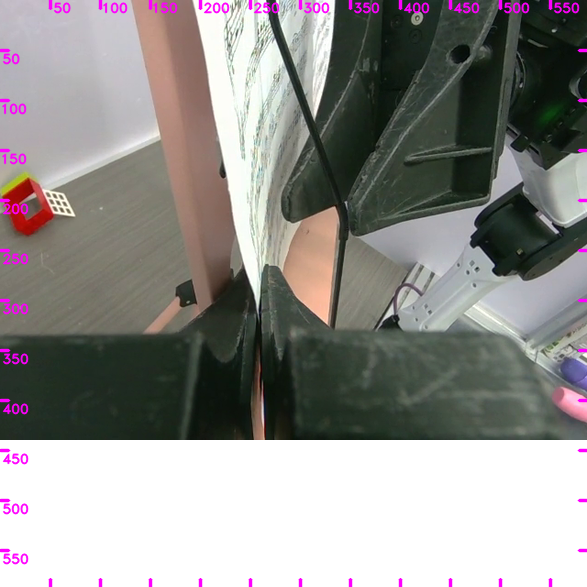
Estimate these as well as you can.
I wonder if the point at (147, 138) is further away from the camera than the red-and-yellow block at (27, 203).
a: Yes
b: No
a
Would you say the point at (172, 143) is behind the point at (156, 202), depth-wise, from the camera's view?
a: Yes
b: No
b
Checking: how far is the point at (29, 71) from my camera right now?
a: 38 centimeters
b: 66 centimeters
b
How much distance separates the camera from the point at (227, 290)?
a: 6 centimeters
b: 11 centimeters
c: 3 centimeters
b
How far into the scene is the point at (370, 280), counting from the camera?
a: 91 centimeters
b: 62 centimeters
a
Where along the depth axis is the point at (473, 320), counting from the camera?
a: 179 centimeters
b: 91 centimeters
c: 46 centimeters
b
